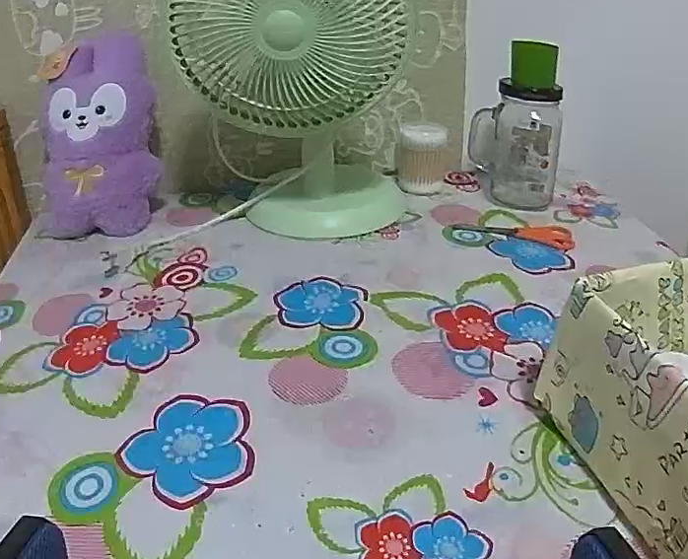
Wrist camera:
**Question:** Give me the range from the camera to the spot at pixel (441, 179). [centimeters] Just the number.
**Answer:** 70.7

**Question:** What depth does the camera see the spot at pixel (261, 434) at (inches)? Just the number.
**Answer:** 14.2

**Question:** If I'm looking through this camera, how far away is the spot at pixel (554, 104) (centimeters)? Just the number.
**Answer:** 61.2

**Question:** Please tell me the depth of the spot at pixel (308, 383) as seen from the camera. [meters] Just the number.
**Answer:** 0.404

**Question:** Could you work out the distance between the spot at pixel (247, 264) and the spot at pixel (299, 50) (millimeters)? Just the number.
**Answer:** 200

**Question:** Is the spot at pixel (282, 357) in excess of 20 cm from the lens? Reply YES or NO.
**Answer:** YES.

